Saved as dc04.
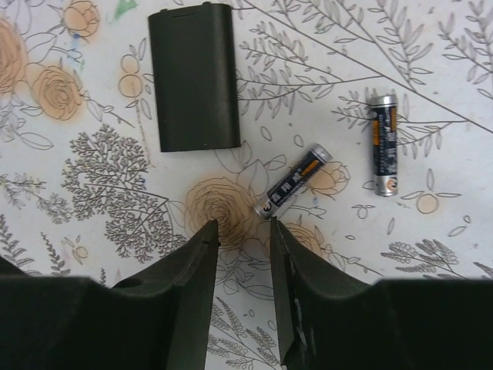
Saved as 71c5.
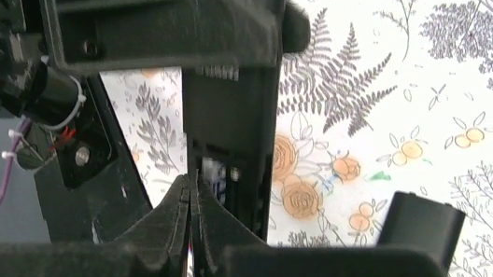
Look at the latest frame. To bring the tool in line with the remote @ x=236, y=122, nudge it right.
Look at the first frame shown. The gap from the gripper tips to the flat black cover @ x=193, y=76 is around 0.074m.
